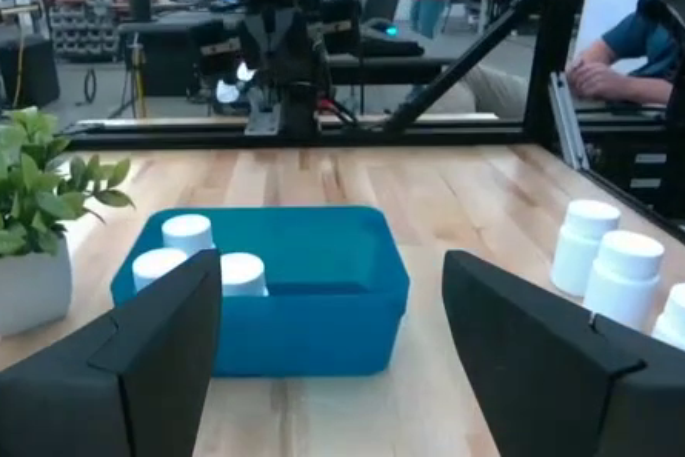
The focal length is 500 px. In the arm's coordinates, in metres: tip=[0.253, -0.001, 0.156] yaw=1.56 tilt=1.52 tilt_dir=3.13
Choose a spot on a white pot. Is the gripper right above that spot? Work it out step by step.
White pot: pixel (23, 285)
Where the gripper would land: below the picture
Gap right in the picture ≈ -0.202 m
Gap up in the picture ≈ 0.202 m
Picture right, in the arm's axes = (cos(yaw), sin(yaw)) = (cos(1.56), sin(1.56)) = (0.011, 1.000)
Picture up, in the arm's axes = (-sin(yaw), cos(yaw)) = (-1.000, 0.011)
Move = gap right × picture right + gap up × picture up = -0.202 × (0.011, 1.000) + 0.202 × (-1.000, 0.011) = (-0.204, -0.200) m
New position = tip + move = (0.253, -0.001) + (-0.204, -0.200) = (0.049, -0.201) m
Length of the move = √((-0.204)² + (-0.200)²) = 0.286 m
Lined up (within 0.02 m)? 0.286 ≥ 0.02, so no
